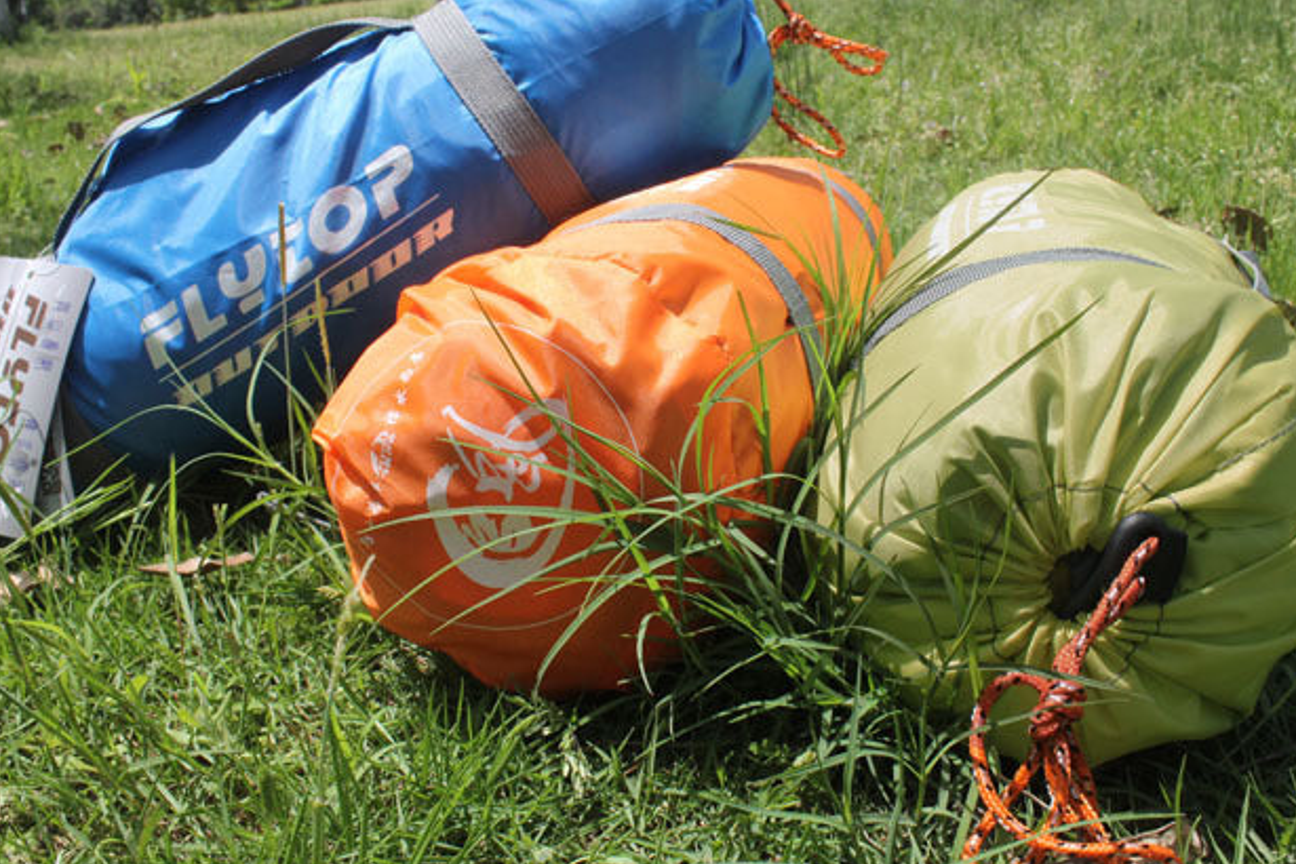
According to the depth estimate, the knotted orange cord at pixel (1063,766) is 15.4 inches from the camera.
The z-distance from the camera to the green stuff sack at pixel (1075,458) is 15.4 inches.
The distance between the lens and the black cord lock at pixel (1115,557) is 15.1 inches.
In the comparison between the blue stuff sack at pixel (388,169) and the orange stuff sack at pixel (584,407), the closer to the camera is the orange stuff sack.
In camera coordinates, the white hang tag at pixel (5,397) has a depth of 22.4 inches.
